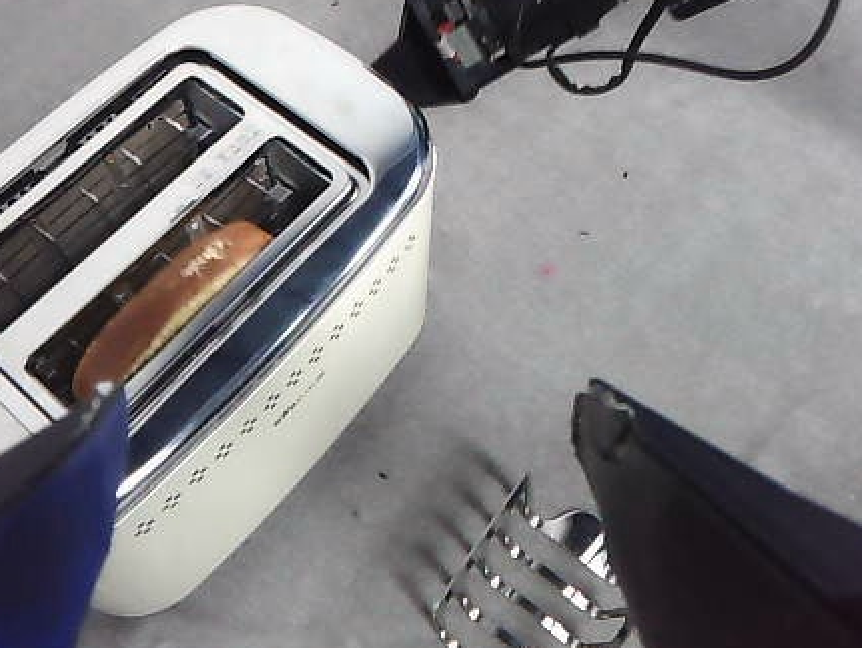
<question>Panning which way, right or left, would carry the toaster out of view before it ever reaches the centre?</question>
<answer>right</answer>
<question>The toaster sits toward which compass direction, east or west, if this photo was taken with the camera level and looking south?</question>
<answer>east</answer>
